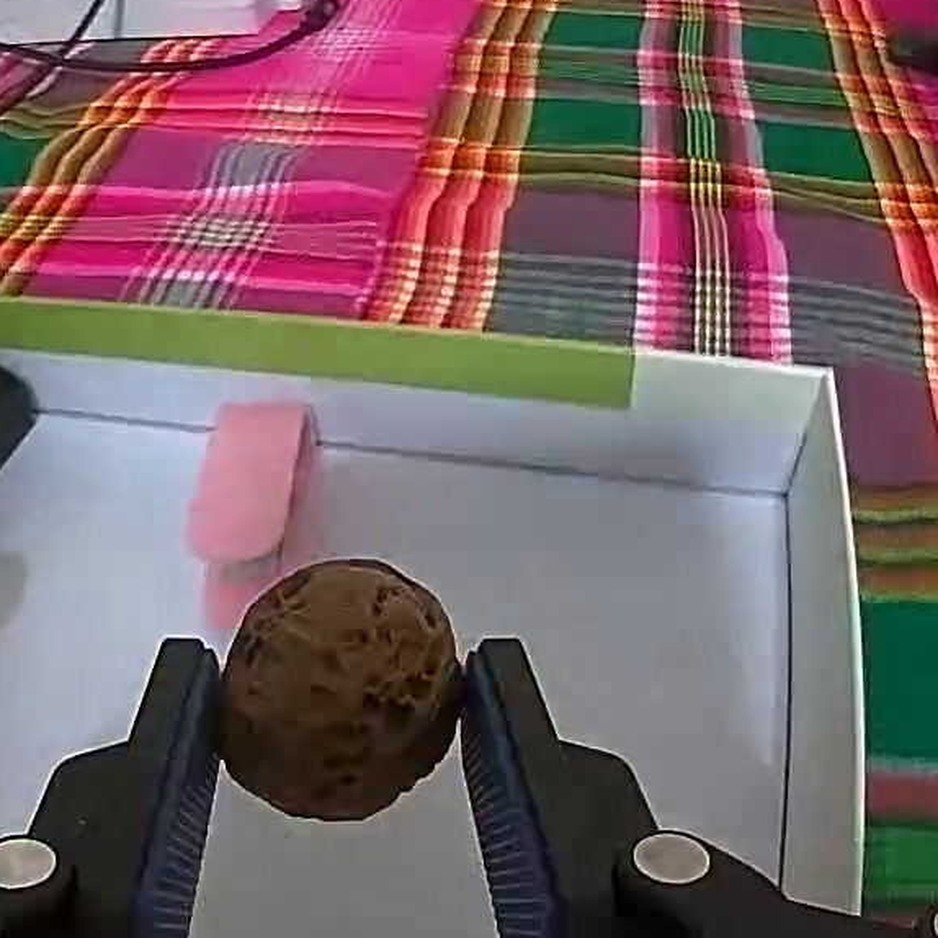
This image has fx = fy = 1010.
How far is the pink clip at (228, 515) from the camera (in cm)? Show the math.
Physical size ≈ 2.1 cm
Opposite edges: (188, 513), (302, 519)
Apparent size = √((302 − 188)² + (519 − 513)²) = 114 px
Depth = focal length × physical size ÷ apparent size = 1010 × 2.1 ÷ 114 = 18.6 cm
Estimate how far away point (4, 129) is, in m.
0.350
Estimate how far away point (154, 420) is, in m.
0.225
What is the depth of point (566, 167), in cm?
28.5
